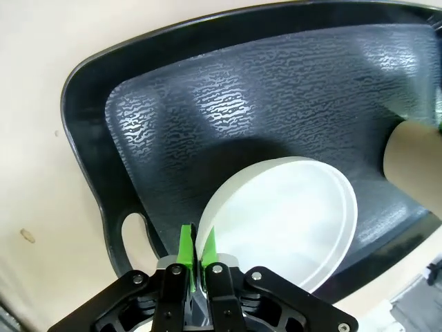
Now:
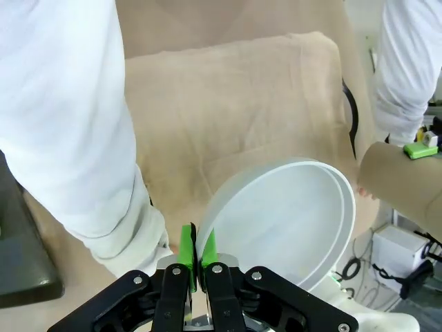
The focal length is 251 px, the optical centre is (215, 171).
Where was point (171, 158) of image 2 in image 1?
hidden
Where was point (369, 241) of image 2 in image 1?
hidden
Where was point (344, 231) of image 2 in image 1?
moved
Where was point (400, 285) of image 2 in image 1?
[429, 271]
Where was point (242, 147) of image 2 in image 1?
hidden
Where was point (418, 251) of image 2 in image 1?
out of view
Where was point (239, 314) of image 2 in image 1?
on the gripper
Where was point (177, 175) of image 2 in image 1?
hidden
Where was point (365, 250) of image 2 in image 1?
hidden
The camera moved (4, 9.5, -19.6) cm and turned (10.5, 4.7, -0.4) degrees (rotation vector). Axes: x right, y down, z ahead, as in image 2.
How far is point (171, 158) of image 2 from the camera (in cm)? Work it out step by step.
In image 1: hidden, so can't triangulate
Depth ≈ 36.2 cm
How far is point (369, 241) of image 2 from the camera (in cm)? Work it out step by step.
In image 1: hidden, so can't triangulate
Depth ≈ 182.4 cm
